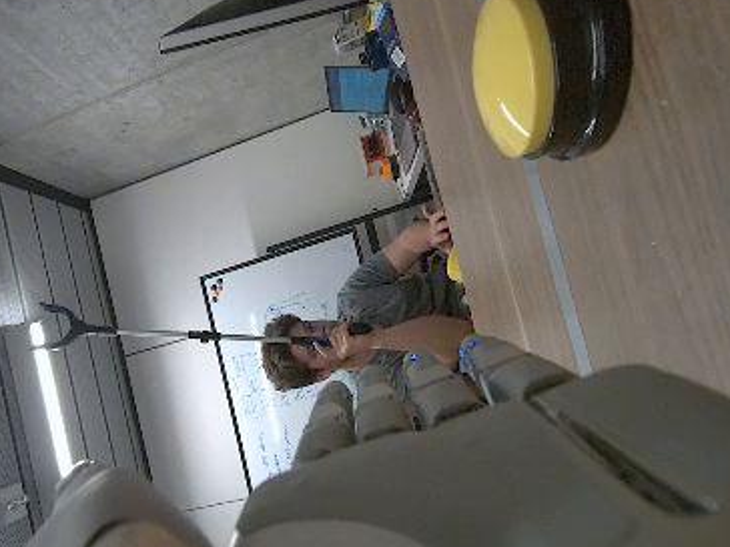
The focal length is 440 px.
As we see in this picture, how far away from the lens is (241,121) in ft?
8.16

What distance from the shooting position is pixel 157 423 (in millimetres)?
2801

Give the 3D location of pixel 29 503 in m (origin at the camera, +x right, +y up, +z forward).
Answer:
(-1.669, -1.057, 1.839)

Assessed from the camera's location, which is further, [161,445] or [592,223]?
[161,445]

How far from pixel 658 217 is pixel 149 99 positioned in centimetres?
226.9

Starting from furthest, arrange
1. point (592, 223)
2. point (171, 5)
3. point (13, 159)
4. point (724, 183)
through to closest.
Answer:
point (13, 159) → point (171, 5) → point (592, 223) → point (724, 183)

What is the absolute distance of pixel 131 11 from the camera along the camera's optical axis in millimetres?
1515

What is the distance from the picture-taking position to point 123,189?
287.1 centimetres

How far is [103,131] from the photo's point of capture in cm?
210.8

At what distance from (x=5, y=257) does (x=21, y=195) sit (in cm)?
40.6

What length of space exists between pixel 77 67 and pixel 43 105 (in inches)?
12.09

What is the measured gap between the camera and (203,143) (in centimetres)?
259.5

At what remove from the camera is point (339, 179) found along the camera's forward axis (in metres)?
2.88

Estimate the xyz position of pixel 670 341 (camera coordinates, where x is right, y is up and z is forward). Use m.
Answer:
(0.114, -0.026, 0.199)

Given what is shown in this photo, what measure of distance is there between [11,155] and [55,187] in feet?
1.74

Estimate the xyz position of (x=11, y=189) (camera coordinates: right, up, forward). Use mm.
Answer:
(-1982, 451, 2192)

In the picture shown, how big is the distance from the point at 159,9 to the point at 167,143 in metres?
0.99

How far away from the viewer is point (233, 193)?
9.421 ft

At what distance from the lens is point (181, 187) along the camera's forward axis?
287.1 cm

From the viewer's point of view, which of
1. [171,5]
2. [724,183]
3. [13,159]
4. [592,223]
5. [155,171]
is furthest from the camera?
[155,171]

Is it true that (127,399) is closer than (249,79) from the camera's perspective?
No

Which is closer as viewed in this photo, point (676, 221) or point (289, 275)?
point (676, 221)

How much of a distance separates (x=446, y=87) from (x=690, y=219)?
0.25m
